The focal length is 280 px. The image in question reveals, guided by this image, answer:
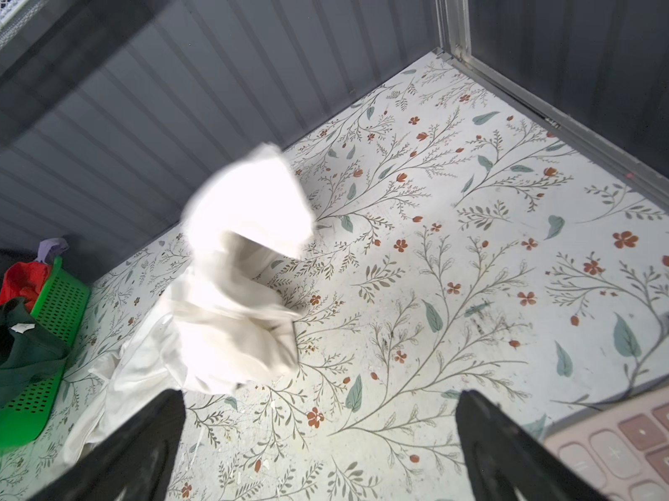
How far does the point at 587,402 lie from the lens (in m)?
0.224

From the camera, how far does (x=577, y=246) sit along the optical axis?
27.4cm

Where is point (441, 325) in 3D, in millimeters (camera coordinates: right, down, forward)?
(108, 70, 292)

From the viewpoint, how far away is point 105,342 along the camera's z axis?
527mm

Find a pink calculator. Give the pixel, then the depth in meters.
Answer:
(650, 437), 0.193 meters

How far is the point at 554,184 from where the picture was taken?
0.309 meters

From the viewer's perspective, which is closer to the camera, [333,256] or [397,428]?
[397,428]

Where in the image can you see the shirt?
(238,278)

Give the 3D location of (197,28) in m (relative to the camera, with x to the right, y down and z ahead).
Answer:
(-0.214, -0.325, 0.421)

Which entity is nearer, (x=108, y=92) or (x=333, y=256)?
(x=333, y=256)

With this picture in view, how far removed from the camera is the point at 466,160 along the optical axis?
370mm

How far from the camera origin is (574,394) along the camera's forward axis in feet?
0.751

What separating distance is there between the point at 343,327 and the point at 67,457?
1.602 ft

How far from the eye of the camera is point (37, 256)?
630 mm

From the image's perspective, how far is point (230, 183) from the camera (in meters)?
0.271

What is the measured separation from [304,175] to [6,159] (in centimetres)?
53.6

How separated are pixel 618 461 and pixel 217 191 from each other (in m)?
0.361

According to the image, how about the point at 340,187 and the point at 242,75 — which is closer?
the point at 340,187

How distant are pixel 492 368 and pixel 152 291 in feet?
1.893
